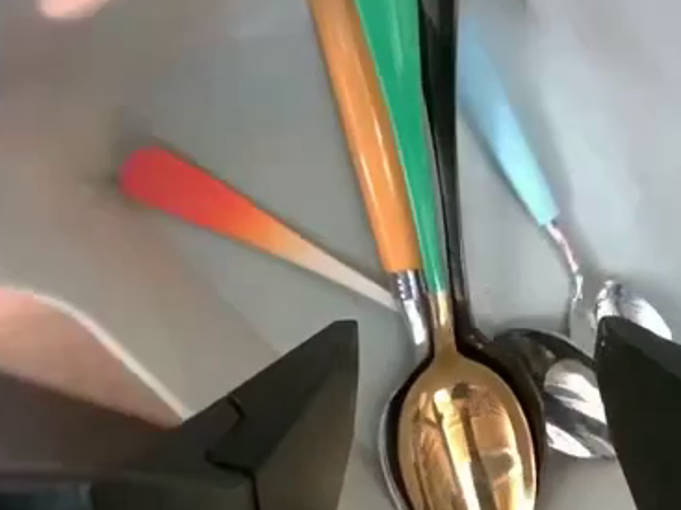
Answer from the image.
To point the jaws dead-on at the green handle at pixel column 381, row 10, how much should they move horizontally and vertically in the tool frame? The gripper should go 21 mm left and 58 mm up.
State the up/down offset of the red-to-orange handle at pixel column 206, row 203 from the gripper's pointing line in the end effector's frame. You need 6 mm up.
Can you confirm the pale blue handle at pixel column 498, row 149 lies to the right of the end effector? yes
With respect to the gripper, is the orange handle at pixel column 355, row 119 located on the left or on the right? Pretty sure it's left.
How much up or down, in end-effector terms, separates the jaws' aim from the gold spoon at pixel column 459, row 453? Just 62 mm down.
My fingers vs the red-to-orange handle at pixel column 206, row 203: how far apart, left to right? Maybe 73 mm left.
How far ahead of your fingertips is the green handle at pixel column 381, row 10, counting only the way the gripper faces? The green handle at pixel column 381, row 10: 66 mm.
